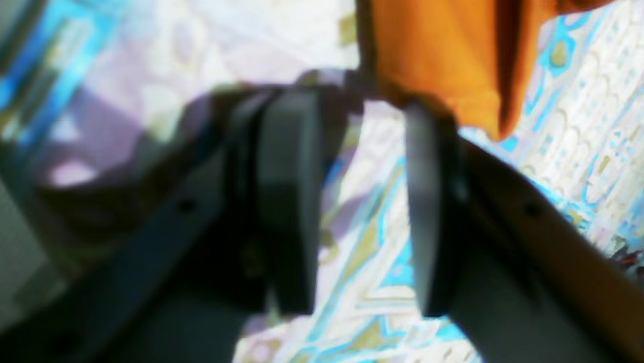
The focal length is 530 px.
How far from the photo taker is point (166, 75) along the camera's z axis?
9.5 cm

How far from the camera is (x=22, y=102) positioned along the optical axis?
0.086 m

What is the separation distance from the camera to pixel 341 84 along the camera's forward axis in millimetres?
121

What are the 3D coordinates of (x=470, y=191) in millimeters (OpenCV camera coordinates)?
(24, 2, 86)

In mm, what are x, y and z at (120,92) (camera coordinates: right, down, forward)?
(-34, -15, 92)

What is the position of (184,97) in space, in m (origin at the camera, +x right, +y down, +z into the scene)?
(-0.026, -0.016, 0.100)

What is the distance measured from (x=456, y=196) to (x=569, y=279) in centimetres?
2.2

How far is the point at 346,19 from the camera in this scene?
114mm

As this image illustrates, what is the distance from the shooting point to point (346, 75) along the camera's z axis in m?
0.121

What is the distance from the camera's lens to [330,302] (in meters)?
0.155

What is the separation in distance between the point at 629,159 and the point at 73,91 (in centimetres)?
29.4

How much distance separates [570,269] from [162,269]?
5.3 cm

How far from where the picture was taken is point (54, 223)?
10.3cm

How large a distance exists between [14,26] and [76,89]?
1.3 centimetres

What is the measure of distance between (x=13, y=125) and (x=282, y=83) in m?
0.049

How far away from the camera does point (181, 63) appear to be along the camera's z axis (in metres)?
0.096

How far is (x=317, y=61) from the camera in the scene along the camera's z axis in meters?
0.114
